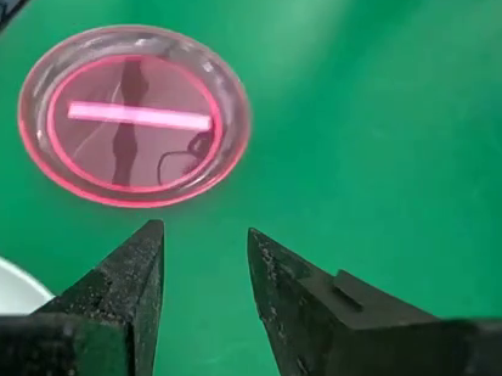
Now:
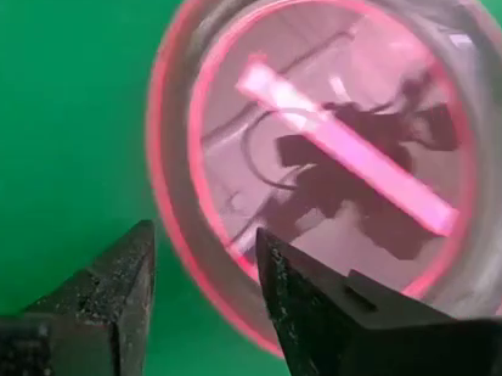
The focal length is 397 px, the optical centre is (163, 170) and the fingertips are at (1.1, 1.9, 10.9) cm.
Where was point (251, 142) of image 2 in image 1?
[101, 141]
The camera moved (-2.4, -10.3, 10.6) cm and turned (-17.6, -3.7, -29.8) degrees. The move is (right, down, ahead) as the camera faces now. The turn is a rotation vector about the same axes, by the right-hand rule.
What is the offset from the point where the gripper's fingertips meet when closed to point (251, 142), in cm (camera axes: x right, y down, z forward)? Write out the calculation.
In image 1: (101, 141)
Lens distortion: small
Without the rotation = (101, 141) rotated by (17.6, 3.7, 29.8) degrees = (179, -6)
Parallax in y = -6 - 142 = -148 px
Pixels from centre = -6 - 170 = -176 px
Depth = (focal length × move down - pixels from centre × move ahead) / parallax = (397 × (-10.3) - (-176) × 10.6) / (-148) = (-4089.1 - (-1865.6)) / (-148) = -2223.5 / (-148) = 15.0 cm
Right of the camera = (x - centre x) × depth / focal length = (251 - 163) × 15.0 / 397 = 3.3 cm
Down from the camera = (y - centre y) × depth / focal length = (142 - 170) × 15.0 / 397 = -1.1 cm
From the fingertips = (right, down, depth) - fingertips = (3.3, -1.1, 15.0) - (1.1, 1.9, 10.9) = (2.2, -3.0, 4.1) cm
Between the fingers? no
